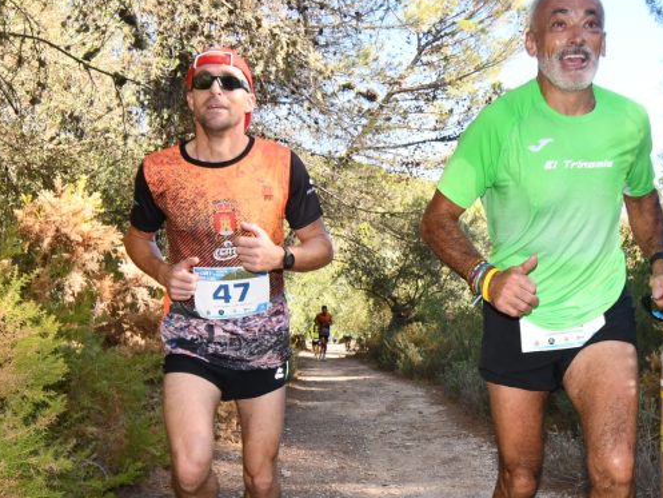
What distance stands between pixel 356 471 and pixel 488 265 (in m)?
5.01

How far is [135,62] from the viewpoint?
10.5 meters

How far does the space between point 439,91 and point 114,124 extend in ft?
20.3

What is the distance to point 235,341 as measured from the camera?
407 centimetres

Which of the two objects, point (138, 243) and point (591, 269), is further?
point (138, 243)

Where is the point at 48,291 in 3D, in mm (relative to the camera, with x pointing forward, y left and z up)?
(7126, 1964, -308)

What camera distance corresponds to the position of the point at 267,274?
13.7 feet

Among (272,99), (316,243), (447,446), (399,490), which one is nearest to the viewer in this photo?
(316,243)

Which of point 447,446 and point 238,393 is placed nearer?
point 238,393

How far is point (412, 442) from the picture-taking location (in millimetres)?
10017

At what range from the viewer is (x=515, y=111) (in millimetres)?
3704

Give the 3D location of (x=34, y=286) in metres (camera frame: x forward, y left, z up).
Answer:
(7.08, 2.05, -0.27)

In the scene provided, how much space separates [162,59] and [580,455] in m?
5.24

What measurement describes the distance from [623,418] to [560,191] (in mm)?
875

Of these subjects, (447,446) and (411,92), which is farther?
(411,92)

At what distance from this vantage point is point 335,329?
58.1 m

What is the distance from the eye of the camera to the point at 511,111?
12.2 ft

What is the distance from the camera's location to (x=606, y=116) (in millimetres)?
3652

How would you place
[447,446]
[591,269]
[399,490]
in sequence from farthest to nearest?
1. [447,446]
2. [399,490]
3. [591,269]

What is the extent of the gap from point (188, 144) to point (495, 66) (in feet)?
42.2

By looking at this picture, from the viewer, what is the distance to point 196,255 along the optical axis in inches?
163

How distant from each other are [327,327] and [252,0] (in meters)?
22.0

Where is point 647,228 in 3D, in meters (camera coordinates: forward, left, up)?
(3.95, -1.32, 0.09)
